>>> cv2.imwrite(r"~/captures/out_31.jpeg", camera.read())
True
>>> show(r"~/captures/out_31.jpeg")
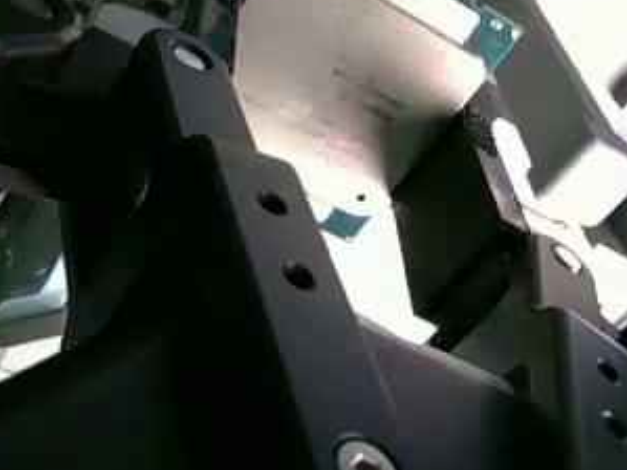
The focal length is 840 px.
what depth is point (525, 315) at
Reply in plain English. Point (525, 315) sits about 4.6 inches away.
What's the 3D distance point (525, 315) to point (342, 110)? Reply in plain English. Roughly 2.1 inches.
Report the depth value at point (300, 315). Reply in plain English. About 3.1 inches from the camera.
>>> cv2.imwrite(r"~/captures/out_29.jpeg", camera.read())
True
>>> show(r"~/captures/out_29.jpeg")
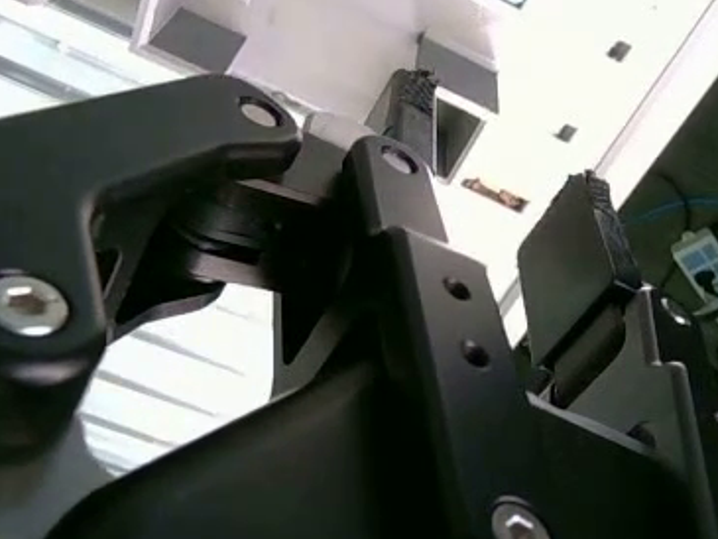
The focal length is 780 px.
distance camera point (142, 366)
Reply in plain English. It's 17.1 inches away.
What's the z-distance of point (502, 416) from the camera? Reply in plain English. I'd estimate 3.1 inches.
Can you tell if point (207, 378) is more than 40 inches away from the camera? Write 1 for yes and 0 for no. 0
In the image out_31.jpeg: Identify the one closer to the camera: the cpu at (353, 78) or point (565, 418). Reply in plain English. point (565, 418)
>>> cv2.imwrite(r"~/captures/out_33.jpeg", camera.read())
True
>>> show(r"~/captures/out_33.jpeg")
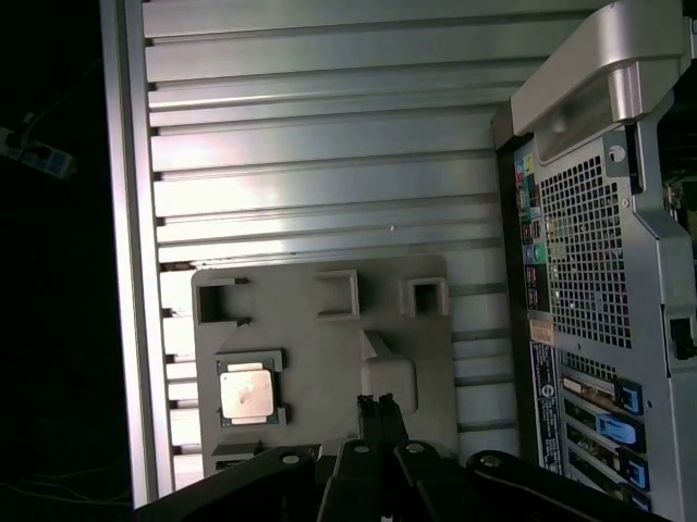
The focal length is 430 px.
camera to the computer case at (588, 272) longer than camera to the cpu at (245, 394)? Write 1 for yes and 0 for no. 0
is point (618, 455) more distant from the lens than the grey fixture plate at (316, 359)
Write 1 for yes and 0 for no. 0
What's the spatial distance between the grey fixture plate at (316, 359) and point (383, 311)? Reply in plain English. Looks like 2.8 inches.
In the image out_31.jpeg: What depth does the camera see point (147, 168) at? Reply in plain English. Estimated at 4.1 inches.
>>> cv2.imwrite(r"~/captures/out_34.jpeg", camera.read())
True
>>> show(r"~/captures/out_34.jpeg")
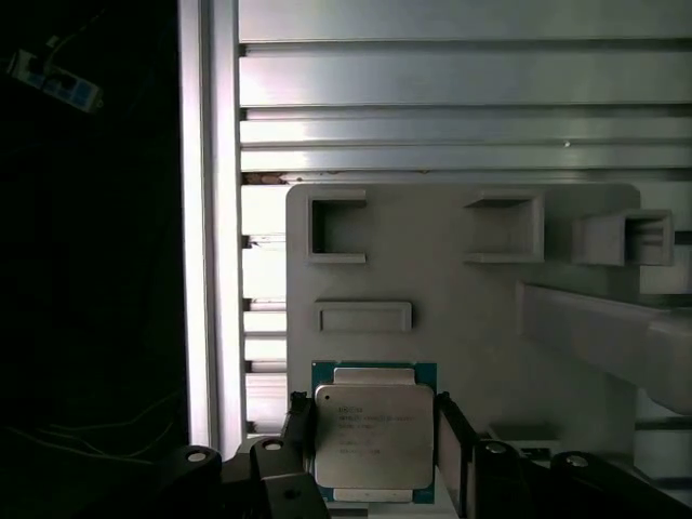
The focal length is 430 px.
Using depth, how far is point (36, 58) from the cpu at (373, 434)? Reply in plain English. I'd say 52.7 inches.
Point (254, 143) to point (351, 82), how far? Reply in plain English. The distance is about 2.8 inches.
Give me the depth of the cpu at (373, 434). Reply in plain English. 6.0 inches.
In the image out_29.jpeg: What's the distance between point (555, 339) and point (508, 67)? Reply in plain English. I get 7.7 inches.
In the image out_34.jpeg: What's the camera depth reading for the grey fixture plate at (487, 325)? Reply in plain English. About 10.3 inches from the camera.
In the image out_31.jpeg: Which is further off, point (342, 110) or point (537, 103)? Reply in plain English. That's point (537, 103).
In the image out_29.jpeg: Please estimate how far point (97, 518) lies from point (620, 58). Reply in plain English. My estimate is 11.5 inches.
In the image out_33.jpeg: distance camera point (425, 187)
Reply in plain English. It's 14.8 inches away.
